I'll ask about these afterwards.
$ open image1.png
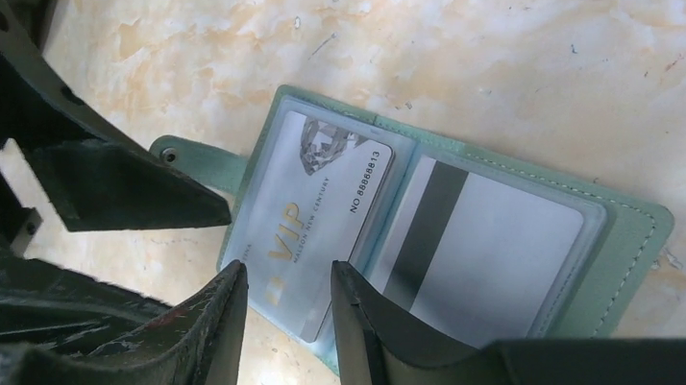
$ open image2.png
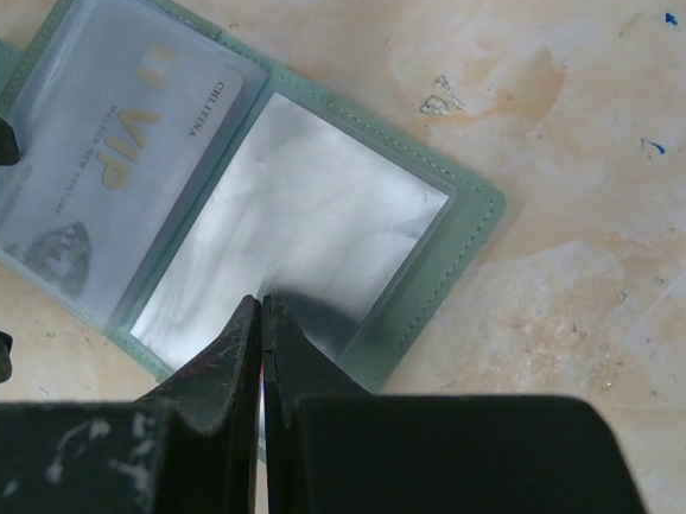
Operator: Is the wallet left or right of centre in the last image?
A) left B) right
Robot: A)
